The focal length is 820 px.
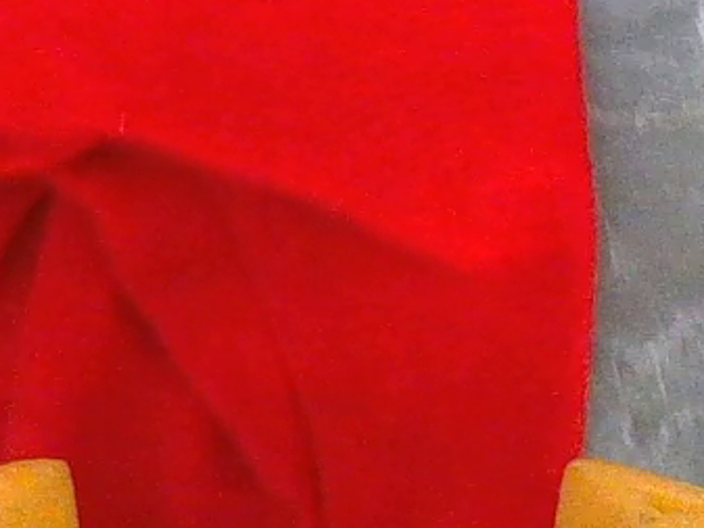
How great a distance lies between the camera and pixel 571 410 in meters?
0.12

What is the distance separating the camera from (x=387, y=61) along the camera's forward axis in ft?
0.38

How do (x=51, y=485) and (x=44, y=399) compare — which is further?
(x=44, y=399)

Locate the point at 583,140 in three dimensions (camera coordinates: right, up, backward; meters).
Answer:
(0.033, 0.018, -0.115)

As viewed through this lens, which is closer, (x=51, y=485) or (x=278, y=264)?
(x=51, y=485)

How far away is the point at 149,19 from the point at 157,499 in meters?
0.08

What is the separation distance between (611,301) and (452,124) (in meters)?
0.04

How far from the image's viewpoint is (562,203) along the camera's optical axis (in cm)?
11.7

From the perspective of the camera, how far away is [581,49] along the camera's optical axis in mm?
117

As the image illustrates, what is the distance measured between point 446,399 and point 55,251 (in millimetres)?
66

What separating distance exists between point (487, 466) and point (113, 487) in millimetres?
60

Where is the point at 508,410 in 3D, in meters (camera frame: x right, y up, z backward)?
(0.023, -0.021, -0.124)

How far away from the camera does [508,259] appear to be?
11.9 centimetres

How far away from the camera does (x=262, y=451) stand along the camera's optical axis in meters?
0.13

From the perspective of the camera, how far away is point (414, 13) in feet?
0.37

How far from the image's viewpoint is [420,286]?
12.1cm

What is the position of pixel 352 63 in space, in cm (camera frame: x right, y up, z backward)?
(0.0, 2.9, -11.5)

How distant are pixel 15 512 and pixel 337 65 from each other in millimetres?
71

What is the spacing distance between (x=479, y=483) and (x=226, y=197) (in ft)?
0.19

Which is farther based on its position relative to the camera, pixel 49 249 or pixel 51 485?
pixel 49 249

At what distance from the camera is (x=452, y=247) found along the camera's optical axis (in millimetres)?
119
